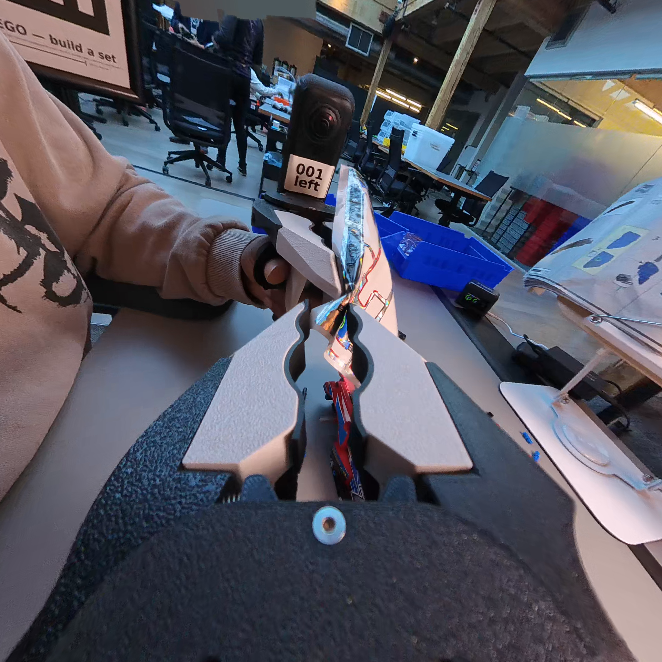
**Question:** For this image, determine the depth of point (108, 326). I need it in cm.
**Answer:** About 31.1 cm from the camera.

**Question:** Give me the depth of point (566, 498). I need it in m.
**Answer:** 0.328 m.

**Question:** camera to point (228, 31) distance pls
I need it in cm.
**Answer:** Close to 259.6 cm.

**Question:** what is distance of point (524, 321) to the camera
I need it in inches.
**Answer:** Its depth is about 104.7 in.

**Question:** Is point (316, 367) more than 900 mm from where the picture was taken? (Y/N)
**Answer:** N.

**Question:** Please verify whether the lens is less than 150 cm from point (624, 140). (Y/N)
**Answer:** N.

